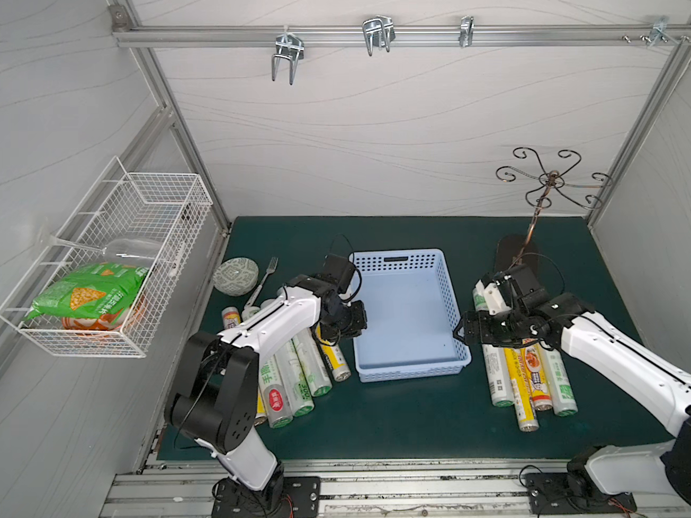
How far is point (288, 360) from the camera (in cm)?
89.0
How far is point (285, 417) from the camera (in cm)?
81.0
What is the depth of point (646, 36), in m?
0.804
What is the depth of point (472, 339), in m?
0.751
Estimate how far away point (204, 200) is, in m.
0.806
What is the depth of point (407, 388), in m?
0.886
